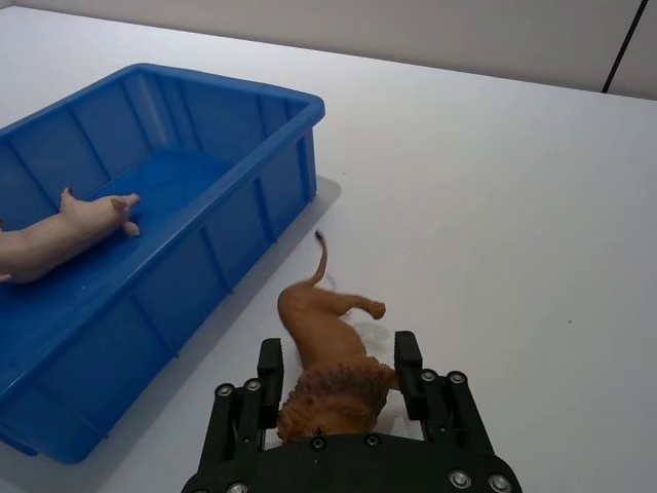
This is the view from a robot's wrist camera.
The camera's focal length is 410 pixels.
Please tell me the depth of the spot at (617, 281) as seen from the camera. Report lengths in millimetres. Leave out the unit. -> 232
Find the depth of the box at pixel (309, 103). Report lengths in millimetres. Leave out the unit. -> 255
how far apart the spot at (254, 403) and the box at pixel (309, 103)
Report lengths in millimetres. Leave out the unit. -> 188
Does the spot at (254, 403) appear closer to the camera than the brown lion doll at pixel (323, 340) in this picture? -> Yes.
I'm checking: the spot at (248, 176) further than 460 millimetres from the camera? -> No.
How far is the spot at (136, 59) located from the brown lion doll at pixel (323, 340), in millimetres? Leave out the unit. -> 509
